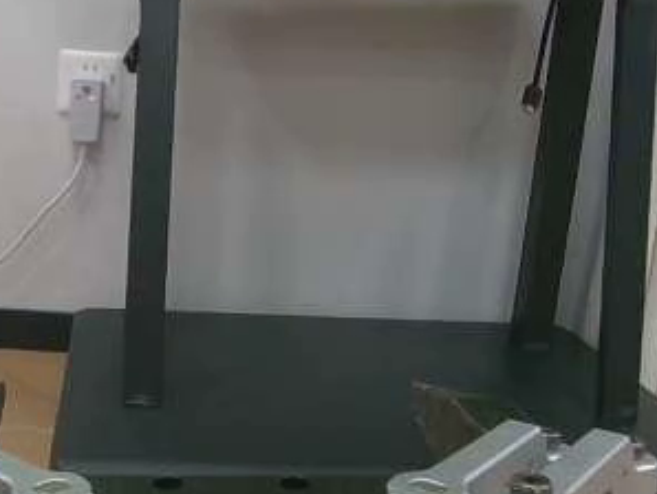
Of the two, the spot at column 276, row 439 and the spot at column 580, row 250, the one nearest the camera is the spot at column 276, row 439.
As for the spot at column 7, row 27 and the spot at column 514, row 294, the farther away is the spot at column 514, row 294.
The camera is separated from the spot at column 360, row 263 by 1.3 metres.
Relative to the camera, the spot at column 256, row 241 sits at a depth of 1.2 metres.
